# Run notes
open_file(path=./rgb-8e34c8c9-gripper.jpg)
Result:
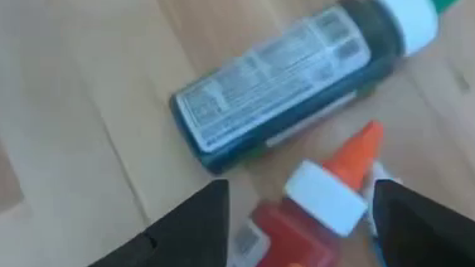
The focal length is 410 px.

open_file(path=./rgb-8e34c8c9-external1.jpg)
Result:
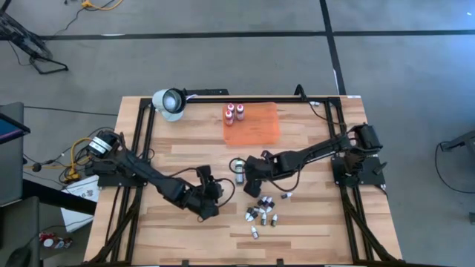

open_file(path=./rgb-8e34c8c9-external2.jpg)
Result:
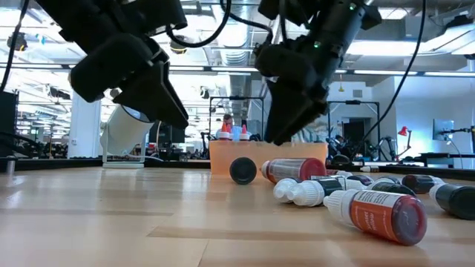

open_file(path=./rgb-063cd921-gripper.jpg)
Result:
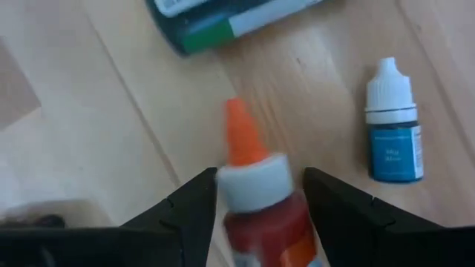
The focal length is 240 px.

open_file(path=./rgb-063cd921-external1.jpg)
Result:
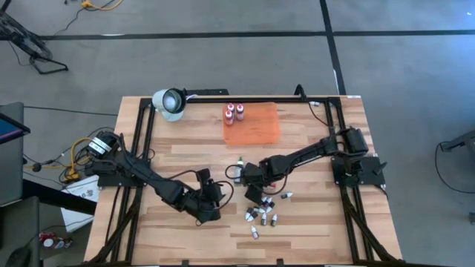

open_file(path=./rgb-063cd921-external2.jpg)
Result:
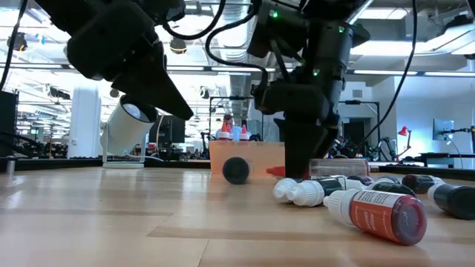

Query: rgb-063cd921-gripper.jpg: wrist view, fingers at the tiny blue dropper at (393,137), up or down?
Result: up
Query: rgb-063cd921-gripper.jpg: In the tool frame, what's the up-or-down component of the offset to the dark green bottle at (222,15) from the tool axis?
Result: up by 65 millimetres
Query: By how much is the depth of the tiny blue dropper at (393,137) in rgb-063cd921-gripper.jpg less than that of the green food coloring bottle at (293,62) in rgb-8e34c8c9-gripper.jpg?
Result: 47 millimetres
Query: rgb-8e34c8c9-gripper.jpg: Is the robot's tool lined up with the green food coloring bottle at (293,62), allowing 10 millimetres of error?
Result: nope
